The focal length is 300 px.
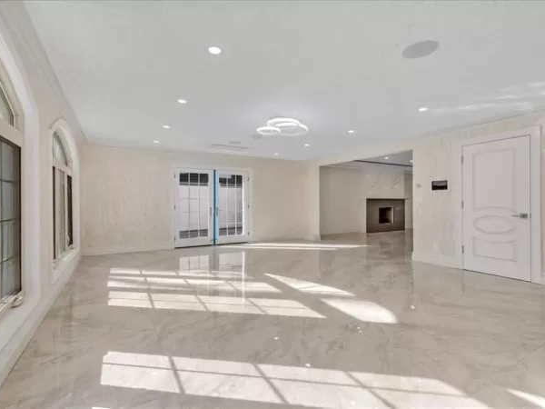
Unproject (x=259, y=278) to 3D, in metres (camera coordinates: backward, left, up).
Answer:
(-4.68, 0.20, -1.16)

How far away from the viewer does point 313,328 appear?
2.80m

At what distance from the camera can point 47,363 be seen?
222cm

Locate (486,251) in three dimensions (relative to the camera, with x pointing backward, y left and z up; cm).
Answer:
(-490, -356, -78)

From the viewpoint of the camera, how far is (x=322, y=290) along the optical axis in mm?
4019

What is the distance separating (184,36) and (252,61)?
0.67m

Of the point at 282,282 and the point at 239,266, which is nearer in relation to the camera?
the point at 282,282

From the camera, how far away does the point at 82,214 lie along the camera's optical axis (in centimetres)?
659

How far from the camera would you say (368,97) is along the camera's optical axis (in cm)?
386

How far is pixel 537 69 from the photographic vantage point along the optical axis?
3.02 m

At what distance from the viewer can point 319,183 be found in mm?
9669

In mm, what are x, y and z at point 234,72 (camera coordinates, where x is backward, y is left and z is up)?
(-3083, 389, 1370)

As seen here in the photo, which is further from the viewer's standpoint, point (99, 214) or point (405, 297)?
point (99, 214)

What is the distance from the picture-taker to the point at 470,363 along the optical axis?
216 centimetres

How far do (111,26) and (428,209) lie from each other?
5.75 m

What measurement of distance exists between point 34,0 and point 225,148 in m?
5.45

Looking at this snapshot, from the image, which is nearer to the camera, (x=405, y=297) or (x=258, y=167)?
(x=405, y=297)

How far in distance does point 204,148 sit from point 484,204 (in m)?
5.95

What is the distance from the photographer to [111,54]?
2.73 metres

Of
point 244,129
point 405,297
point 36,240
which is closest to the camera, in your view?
point 36,240

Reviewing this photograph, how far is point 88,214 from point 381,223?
9646mm

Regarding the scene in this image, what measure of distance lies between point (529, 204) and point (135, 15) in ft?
18.0

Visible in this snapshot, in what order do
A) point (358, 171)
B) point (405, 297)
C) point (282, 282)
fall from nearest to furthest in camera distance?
point (405, 297) → point (282, 282) → point (358, 171)
